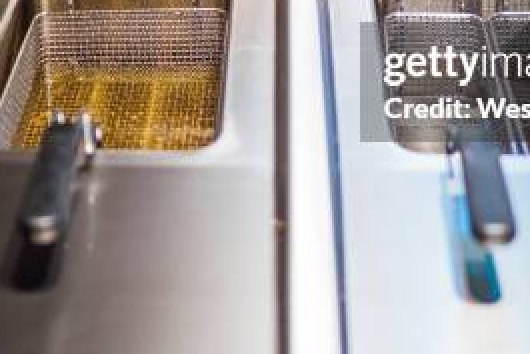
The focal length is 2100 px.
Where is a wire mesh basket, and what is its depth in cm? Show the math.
Position in the image: (119, 77)
Opposite edges: (5, 91), (223, 65)
Size in the image = √((223 - 5)² + (91 - 65)²) = 220 px
Actual size ≈ 23.7 cm
Distance = focal length × actual size / size in the image = 2100 × 23.7 / 220 = 226.2 cm
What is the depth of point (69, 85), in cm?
226.3
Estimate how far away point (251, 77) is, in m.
2.058
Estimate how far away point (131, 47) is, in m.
2.277
